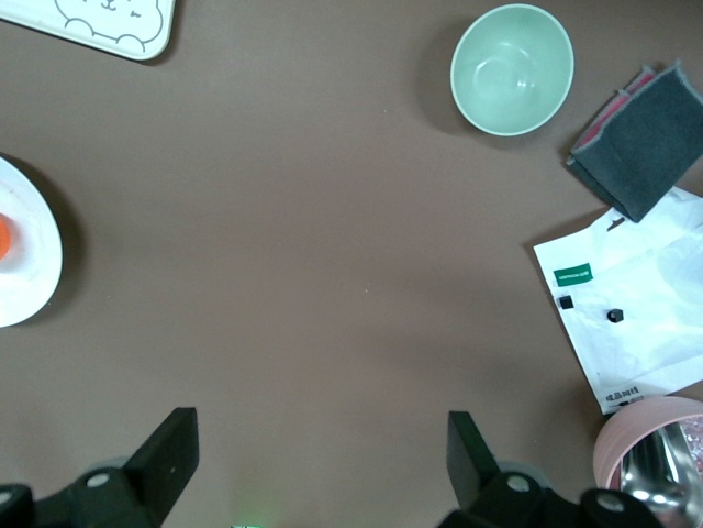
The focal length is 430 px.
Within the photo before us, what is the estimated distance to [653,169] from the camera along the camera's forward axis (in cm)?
47.4

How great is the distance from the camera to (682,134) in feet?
1.525

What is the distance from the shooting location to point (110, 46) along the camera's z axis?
463mm

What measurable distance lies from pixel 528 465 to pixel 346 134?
0.514m

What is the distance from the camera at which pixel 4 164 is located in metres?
0.467

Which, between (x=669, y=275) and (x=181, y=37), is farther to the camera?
(x=669, y=275)

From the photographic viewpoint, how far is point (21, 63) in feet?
1.552

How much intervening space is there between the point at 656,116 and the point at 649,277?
190 mm

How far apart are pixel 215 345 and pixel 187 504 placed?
0.266 m

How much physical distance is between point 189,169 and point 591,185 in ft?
1.537

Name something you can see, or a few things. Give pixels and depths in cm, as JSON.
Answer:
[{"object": "orange", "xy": [3, 237], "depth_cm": 50.3}]

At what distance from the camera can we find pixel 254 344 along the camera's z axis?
0.556 meters

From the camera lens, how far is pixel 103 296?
54.4cm

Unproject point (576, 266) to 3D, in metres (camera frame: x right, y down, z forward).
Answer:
(0.268, 0.001, 0.511)

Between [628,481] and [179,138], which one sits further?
[628,481]

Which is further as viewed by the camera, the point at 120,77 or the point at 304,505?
the point at 304,505

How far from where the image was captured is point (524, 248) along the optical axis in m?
0.515

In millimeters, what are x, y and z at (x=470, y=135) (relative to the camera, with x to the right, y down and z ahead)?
(132, -148, 483)
